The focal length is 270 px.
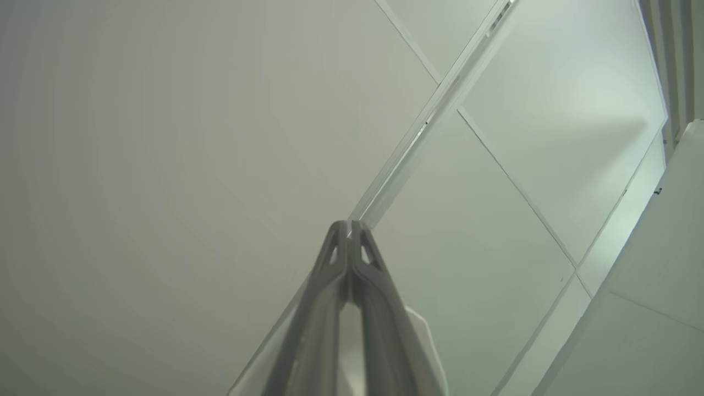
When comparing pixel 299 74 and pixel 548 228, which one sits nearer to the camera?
pixel 299 74

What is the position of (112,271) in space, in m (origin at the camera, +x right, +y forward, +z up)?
(-0.396, 0.428, -0.105)

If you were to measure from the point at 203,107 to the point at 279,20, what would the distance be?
0.640 ft

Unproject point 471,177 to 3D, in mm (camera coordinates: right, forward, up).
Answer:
(306, 700, 79)

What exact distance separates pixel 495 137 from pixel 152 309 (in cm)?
84.0

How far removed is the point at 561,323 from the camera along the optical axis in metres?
0.96

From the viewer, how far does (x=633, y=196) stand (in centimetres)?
98.3

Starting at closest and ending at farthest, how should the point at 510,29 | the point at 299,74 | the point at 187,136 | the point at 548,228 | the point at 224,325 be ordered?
the point at 187,136, the point at 299,74, the point at 224,325, the point at 510,29, the point at 548,228

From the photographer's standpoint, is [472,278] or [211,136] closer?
[211,136]

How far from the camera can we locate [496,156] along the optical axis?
2.316ft

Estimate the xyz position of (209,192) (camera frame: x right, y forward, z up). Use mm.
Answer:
(-252, 470, 28)

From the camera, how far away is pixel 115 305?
0.44 meters

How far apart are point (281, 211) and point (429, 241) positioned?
38.4 centimetres

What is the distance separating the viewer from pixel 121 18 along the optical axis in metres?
0.35

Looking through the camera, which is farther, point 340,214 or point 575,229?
point 575,229

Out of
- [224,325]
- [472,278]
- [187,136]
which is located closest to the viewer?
[187,136]

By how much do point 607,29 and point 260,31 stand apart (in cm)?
100.0

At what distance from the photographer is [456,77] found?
1.945 feet

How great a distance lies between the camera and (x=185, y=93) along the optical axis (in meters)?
0.42

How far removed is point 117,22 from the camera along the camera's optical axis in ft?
1.16

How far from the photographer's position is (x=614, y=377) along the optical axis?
2.780 ft

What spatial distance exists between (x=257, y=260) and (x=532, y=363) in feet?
3.35

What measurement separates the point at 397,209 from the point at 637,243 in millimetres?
1051
